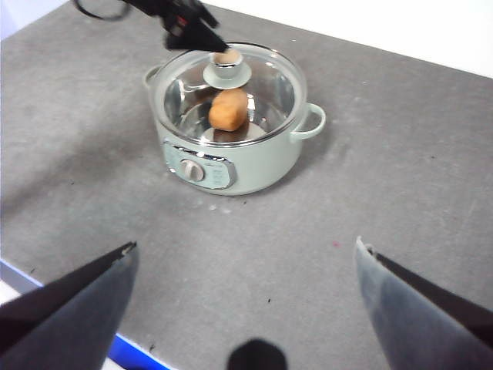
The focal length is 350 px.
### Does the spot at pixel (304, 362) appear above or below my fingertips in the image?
Below.

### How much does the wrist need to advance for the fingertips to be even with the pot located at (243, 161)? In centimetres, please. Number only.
36.6

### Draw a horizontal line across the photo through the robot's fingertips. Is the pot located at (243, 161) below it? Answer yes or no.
No.

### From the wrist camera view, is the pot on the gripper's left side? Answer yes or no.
Yes.

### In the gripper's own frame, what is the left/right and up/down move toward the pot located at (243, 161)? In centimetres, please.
1.3 left, 7.6 down

